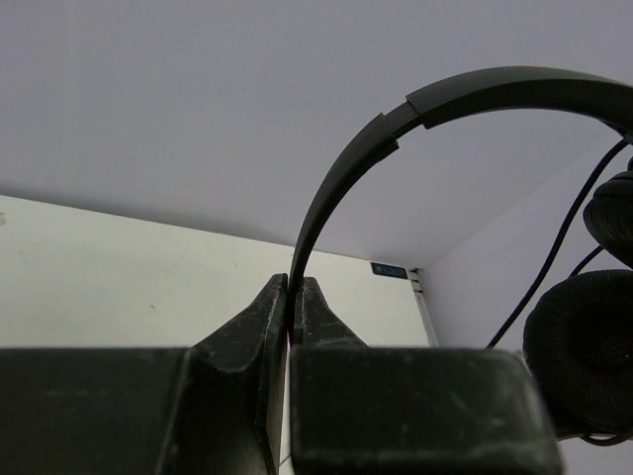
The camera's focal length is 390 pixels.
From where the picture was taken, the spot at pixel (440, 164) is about 69.5 centimeters away.
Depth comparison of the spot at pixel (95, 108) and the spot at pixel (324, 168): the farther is the spot at pixel (324, 168).
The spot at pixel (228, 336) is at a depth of 8.8 centimeters.
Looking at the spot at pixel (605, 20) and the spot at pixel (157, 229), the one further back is the spot at pixel (157, 229).
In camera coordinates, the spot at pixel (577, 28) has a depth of 51.2 centimeters.
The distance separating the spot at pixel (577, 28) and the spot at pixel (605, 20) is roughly 3.6 centimeters.
